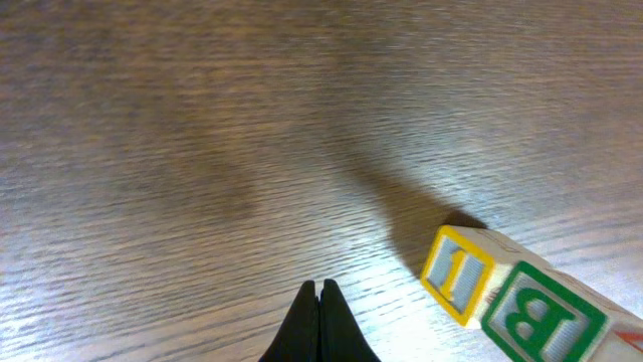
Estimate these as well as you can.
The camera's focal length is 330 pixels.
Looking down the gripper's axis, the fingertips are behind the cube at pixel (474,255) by 2.7 cm.
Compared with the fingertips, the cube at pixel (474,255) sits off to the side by 5.8 cm to the right.
